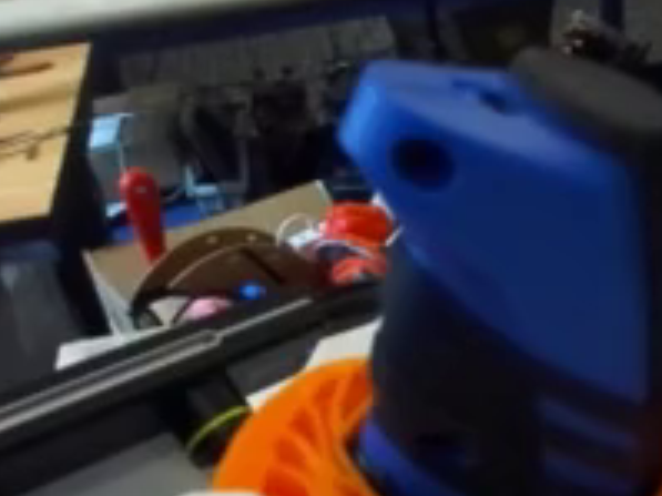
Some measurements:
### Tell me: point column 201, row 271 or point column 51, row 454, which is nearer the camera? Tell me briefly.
Point column 51, row 454, I think.

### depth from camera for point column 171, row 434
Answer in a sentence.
It's roughly 11.8 inches from the lens.

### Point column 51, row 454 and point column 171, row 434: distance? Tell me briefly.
Estimated: 1.2 inches.

